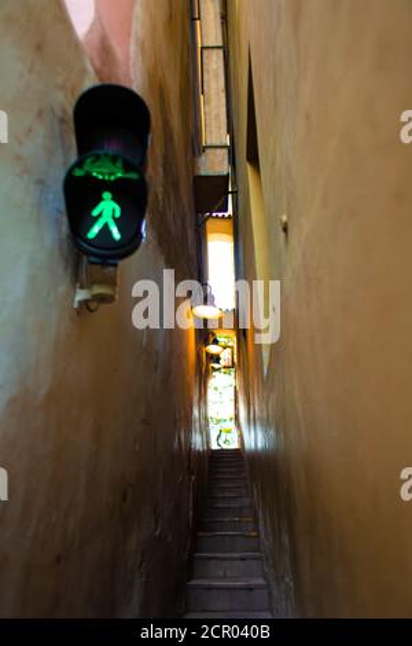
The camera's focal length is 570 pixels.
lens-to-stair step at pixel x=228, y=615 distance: 4.16 meters
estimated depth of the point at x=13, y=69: 1.98 meters
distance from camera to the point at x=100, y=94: 2.14 meters
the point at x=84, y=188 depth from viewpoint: 2.08 meters
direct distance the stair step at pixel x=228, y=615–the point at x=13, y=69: 3.79 meters
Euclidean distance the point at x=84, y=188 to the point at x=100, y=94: 0.37 meters
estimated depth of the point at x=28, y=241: 1.97 meters
